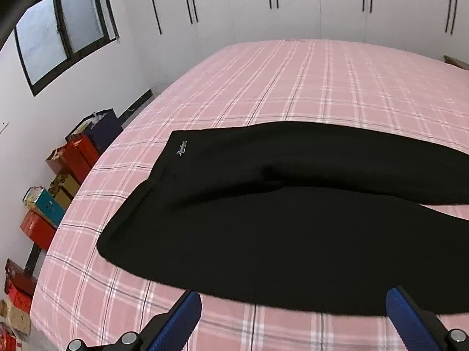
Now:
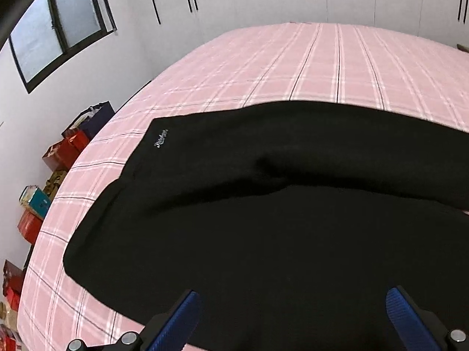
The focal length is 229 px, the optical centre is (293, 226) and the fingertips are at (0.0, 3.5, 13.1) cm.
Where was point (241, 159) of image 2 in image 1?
[249, 167]
